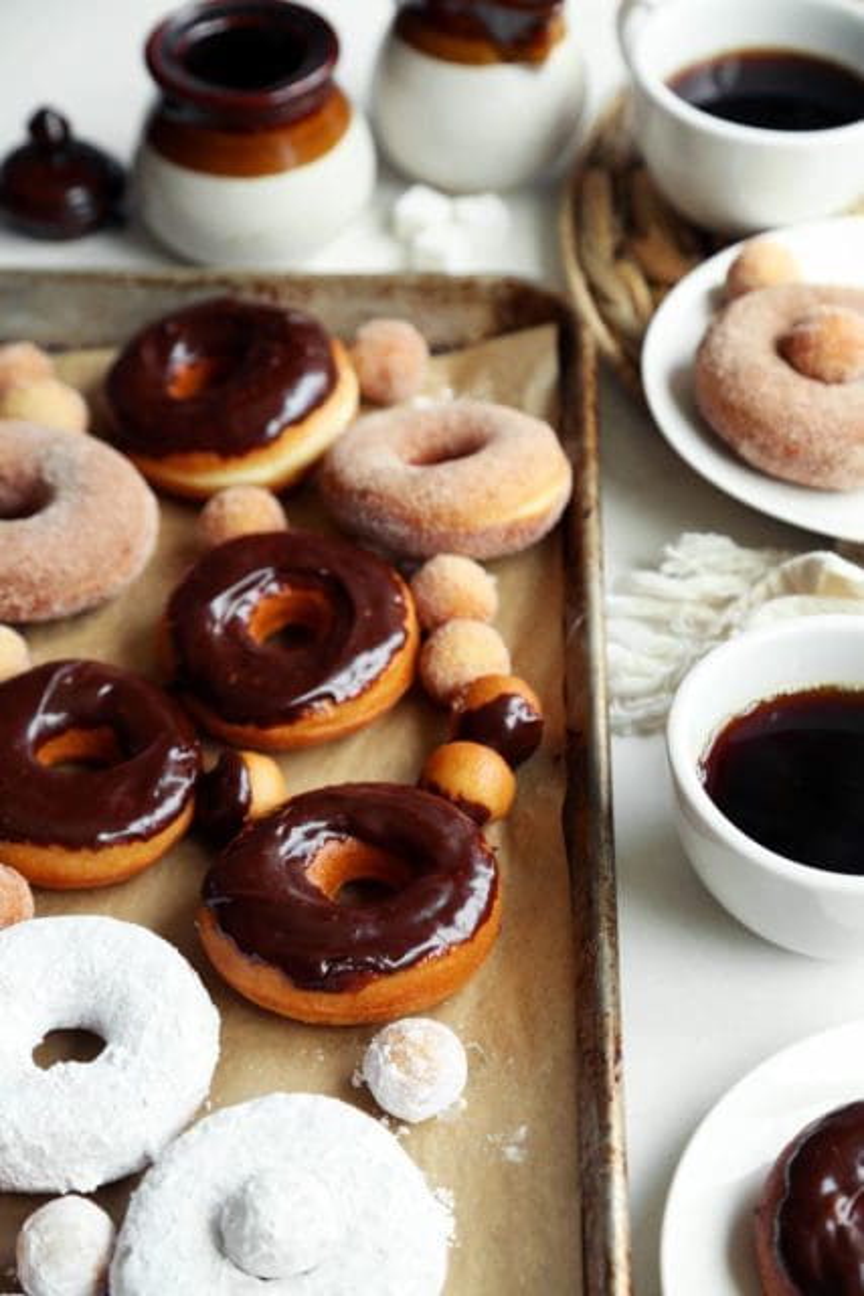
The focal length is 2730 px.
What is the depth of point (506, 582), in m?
0.878
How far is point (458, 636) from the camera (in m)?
0.837
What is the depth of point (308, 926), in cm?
74.4
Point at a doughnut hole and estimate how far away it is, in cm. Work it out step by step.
Pixel: (280, 1224)
Edge pixels: (223, 1252), (330, 1195)
Size in pixels = √((330 − 223)² + (1252 − 1195)²) = 121 px
Real size ≈ 3.0 cm
Distance = focal length × real size ÷ size in pixels = 2730 × 3.0 ÷ 121 = 67.7 cm
